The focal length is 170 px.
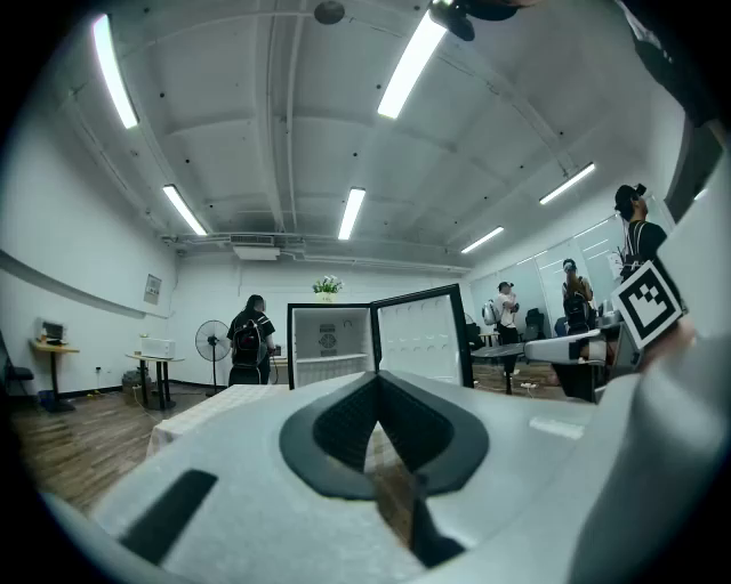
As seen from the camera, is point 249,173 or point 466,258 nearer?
point 249,173

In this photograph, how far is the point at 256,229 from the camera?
324.2 cm

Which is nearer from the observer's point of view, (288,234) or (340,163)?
(340,163)

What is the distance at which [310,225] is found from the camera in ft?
11.81

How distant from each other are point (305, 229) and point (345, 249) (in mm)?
1027

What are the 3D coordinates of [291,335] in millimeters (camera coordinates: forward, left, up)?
(692, 330, -195)

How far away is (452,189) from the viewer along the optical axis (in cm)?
303.5

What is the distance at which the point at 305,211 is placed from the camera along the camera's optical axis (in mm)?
3187

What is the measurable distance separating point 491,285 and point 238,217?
6.33m

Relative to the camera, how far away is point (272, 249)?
3140 mm

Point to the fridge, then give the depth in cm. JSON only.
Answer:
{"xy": [330, 341], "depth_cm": 94.0}

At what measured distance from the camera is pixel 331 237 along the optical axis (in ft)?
10.63

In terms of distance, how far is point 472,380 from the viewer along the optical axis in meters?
0.54

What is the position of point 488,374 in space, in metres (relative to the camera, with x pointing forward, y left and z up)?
(2.562, -2.156, -1.520)

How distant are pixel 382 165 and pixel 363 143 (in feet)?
1.72

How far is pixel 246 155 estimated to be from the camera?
1730 millimetres

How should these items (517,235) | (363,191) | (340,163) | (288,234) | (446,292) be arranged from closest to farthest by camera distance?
(446,292) < (363,191) < (340,163) < (288,234) < (517,235)

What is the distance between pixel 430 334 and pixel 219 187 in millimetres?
3581
